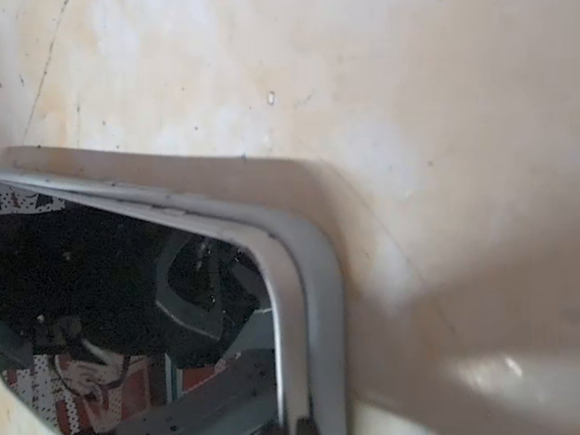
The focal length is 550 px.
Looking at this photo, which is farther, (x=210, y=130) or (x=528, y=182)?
(x=210, y=130)

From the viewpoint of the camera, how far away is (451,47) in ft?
0.277

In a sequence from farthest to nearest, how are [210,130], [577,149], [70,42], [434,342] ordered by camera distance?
[70,42] → [210,130] → [434,342] → [577,149]

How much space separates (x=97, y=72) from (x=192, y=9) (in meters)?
0.041

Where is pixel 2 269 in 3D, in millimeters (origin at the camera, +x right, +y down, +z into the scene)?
(-96, 15, 186)

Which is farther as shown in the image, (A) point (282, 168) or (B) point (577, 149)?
(A) point (282, 168)

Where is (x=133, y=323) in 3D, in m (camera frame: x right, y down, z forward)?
(-0.037, 0.023, 0.134)

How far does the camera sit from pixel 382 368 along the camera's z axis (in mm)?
108

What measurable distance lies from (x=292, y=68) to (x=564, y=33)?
4.8cm

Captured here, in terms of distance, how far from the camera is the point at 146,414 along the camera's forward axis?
137 mm

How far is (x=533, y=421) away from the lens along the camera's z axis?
9.2 centimetres

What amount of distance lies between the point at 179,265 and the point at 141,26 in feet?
0.182

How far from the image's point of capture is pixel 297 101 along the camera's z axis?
0.105 m

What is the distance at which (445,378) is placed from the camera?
0.328ft

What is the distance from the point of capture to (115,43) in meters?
0.137

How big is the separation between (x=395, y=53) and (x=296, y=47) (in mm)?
21

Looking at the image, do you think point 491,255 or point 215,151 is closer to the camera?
point 491,255

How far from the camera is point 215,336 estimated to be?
0.373 ft

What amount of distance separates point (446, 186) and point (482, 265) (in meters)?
0.013

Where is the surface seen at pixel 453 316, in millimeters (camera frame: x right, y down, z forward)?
(27, 15, 96)

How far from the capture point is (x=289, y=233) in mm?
108

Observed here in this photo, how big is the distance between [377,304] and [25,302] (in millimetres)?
124

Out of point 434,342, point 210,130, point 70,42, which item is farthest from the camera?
point 70,42
